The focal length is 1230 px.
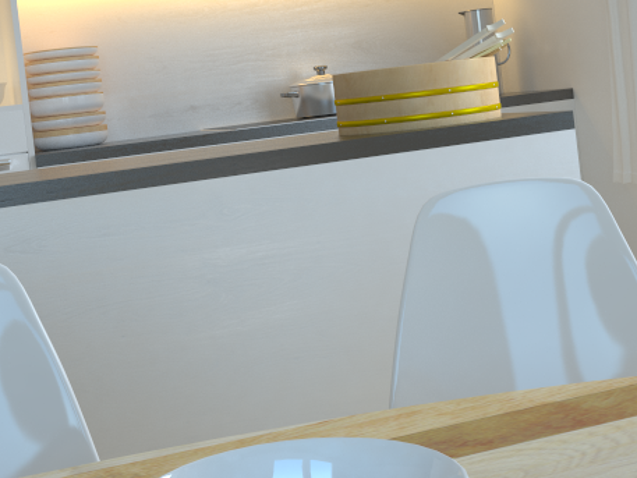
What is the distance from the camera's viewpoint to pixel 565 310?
173 centimetres

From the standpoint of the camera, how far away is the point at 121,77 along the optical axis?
15.4 ft

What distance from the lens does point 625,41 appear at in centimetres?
411

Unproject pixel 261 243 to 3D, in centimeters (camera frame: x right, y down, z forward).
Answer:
(-11, 1, 244)

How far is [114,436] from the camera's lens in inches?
93.9

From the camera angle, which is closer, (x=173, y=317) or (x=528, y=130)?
(x=173, y=317)

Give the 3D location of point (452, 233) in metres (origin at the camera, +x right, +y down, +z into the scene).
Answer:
(0.19, -0.01, 1.75)

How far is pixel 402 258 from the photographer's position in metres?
2.53

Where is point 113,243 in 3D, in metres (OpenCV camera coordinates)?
(-0.39, 0.01, 2.35)

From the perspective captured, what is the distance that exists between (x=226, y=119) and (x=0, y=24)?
3.03 feet

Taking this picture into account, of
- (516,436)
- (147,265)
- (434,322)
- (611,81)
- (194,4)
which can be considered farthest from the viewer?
(194,4)

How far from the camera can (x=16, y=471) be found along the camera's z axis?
1582 millimetres

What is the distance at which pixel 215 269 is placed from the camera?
95.2 inches

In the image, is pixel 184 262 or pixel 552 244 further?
pixel 184 262

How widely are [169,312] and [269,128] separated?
196 cm

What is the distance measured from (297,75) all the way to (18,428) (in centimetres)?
345

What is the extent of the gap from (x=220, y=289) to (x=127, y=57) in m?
2.47

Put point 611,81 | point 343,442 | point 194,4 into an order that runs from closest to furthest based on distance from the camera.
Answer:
point 343,442
point 611,81
point 194,4

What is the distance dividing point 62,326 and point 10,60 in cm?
220

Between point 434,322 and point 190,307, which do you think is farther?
point 190,307

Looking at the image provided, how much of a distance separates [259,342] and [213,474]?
183 centimetres

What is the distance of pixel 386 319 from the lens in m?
2.53

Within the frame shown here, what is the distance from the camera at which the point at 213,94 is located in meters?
4.82
